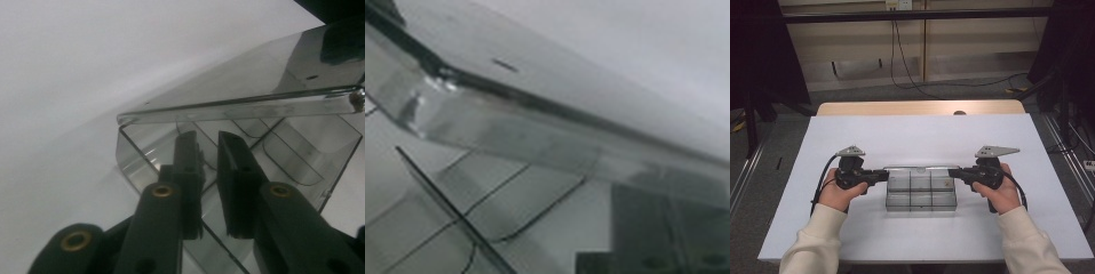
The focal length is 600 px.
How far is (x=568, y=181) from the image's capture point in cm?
24.4

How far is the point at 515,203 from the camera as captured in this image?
0.245 meters

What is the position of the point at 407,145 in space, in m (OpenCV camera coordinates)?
(-0.057, 0.004, 0.258)

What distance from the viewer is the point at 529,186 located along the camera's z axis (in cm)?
24.9

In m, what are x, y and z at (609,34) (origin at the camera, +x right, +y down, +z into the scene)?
(0.033, -0.053, 0.315)

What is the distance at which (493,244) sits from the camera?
0.233m

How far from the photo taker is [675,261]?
78 millimetres

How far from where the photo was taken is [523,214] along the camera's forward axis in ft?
0.783

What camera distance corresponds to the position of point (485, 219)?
9.58 inches

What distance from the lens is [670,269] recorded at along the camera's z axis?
0.249ft

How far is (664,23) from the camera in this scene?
0.307 meters

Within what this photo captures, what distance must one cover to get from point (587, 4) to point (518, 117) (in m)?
0.295

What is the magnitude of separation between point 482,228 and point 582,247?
4.6cm

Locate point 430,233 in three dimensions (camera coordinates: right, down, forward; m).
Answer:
(-0.047, 0.040, 0.247)
